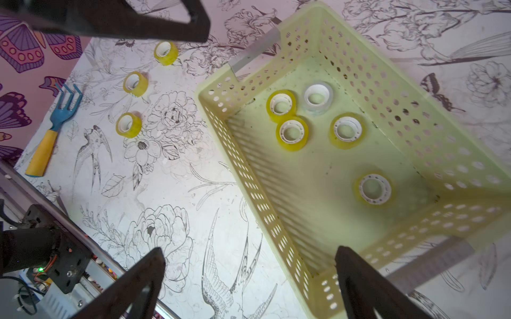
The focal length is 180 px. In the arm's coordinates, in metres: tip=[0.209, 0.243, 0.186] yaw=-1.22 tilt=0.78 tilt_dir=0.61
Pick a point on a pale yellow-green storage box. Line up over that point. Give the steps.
Pale yellow-green storage box: at (448, 178)
Where the gripper would land: (276, 236)
Offset right in the image ≈ 0.197 m
Offset up in the image ≈ 0.061 m
Image right, in the arm's axes = (cos(yaw), sin(yaw)) = (cos(-1.22), sin(-1.22)) = (0.344, -0.939)
Image up, in the arm's axes = (-sin(yaw), cos(yaw)) = (0.939, 0.344)
Move = offset right × image right + offset up × image up = 0.197 × (0.344, -0.939) + 0.061 × (0.939, 0.344) = (0.125, -0.164) m
Target = tip + move = (0.209, 0.243) + (0.125, -0.164) = (0.334, 0.079) m
Distance to move = √(0.125² + (-0.164)²) = 0.206 m
Lined up before the move (within 0.02 m)? 0.206 ≥ 0.02, so no
